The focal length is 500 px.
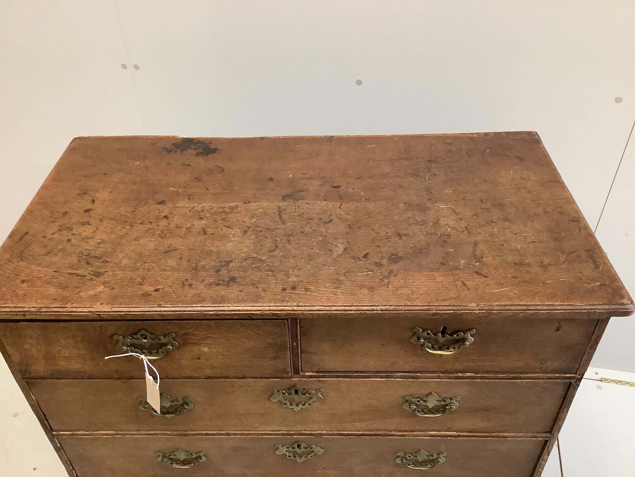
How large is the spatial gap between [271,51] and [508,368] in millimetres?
1019

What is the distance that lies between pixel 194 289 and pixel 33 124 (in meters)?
1.04

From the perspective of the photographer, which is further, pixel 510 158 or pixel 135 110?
pixel 135 110

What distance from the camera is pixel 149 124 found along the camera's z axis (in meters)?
1.55

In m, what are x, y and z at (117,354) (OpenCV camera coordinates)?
(-0.41, 0.23, 1.01)

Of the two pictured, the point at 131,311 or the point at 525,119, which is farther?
the point at 525,119

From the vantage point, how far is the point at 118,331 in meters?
0.98

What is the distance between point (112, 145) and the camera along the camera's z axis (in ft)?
4.31

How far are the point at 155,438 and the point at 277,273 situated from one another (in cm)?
56

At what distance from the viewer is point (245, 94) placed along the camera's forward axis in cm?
147

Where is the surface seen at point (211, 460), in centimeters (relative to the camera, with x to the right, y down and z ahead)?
(-26, 55, 124)

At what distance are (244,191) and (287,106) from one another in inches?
16.9

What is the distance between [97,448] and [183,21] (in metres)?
1.13

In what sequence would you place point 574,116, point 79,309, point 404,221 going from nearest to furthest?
1. point 79,309
2. point 404,221
3. point 574,116

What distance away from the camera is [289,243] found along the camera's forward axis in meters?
1.05

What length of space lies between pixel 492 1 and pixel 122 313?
3.81 feet

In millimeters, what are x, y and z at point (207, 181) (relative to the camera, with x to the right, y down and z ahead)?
(-268, -138, 1202)

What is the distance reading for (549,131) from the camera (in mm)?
1450

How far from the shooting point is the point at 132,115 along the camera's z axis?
5.05 feet

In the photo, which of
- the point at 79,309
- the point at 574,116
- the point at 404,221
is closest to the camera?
the point at 79,309

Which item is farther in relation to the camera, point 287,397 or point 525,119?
point 525,119

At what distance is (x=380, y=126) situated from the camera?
1510 millimetres

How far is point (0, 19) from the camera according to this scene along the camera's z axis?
4.61 ft
